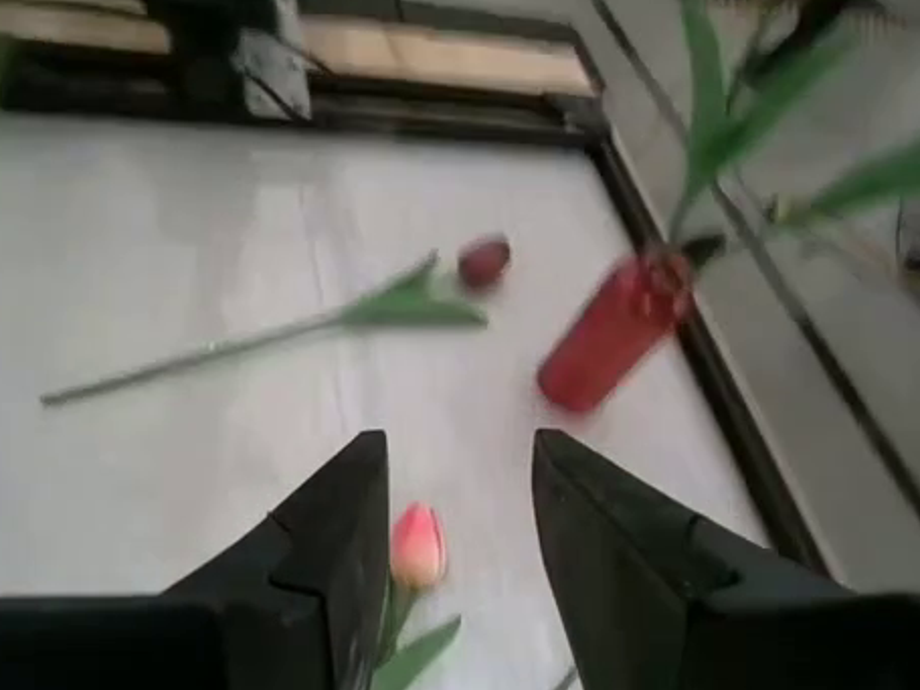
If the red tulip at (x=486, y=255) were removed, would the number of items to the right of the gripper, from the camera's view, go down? Yes
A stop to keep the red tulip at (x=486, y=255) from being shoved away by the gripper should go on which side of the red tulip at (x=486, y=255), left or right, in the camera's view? Right
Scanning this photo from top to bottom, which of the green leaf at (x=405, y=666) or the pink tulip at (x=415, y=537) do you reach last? The green leaf
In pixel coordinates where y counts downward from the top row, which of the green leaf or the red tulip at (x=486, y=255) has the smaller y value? The red tulip
